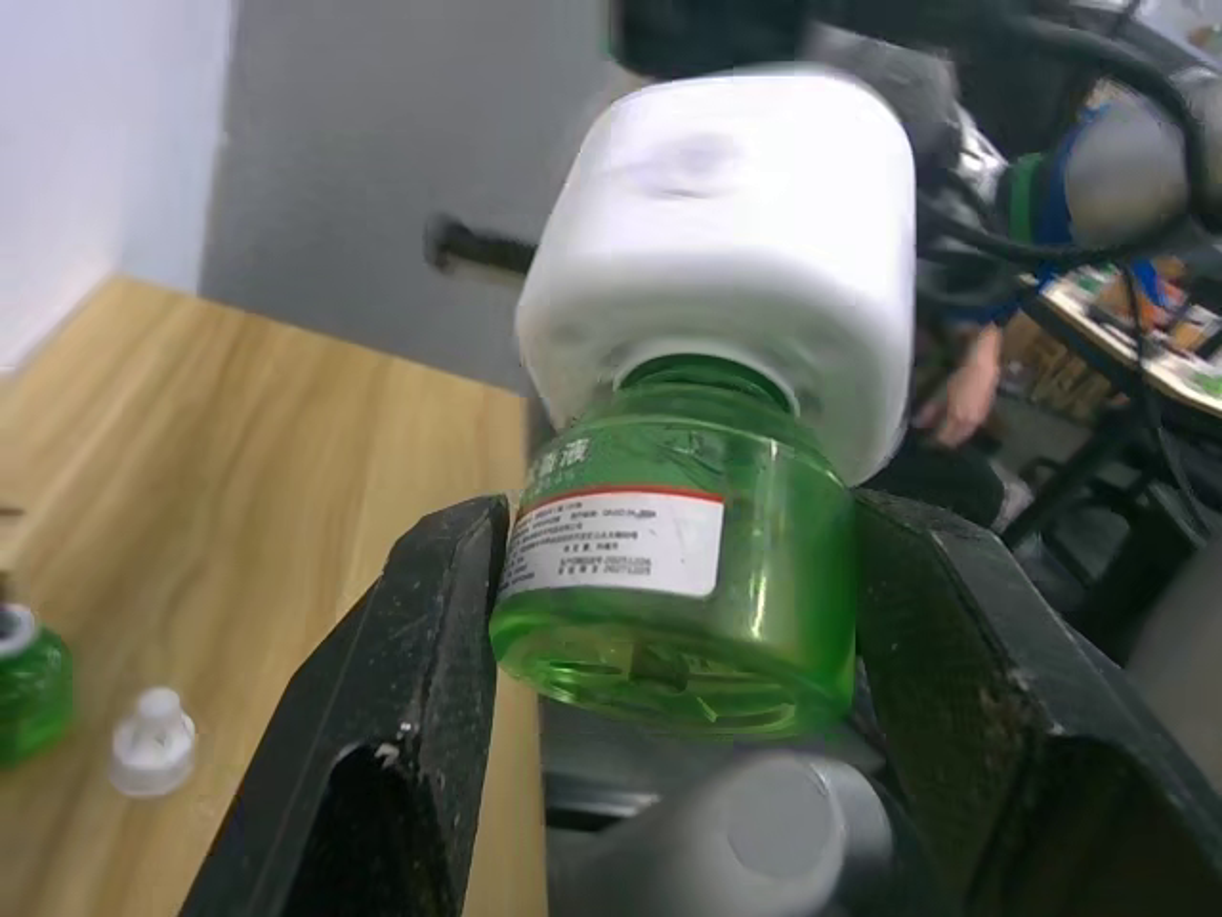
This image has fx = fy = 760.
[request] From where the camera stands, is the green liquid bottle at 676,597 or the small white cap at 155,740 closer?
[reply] The green liquid bottle.
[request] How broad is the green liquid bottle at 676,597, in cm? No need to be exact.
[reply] 4 cm.
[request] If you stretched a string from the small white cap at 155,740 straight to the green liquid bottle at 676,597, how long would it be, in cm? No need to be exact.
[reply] 27 cm.
